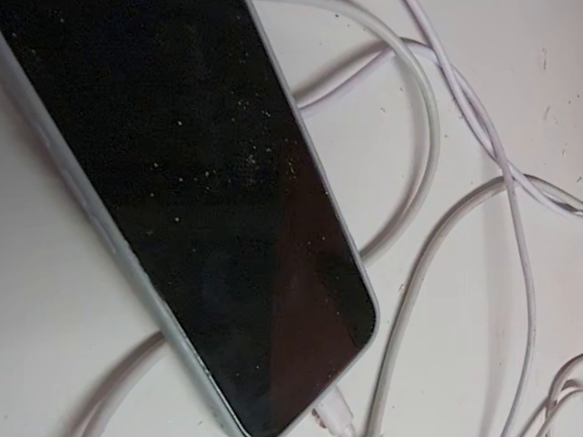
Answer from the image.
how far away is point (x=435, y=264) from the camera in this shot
Close to 27.6 cm.
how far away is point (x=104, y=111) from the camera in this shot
Close to 18.2 cm.
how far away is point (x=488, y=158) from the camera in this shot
Close to 30.5 cm.
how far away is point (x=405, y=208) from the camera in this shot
Close to 26.7 cm.
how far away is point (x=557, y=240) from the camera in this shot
Close to 33.6 cm.
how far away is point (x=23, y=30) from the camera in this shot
Close to 17.1 cm.
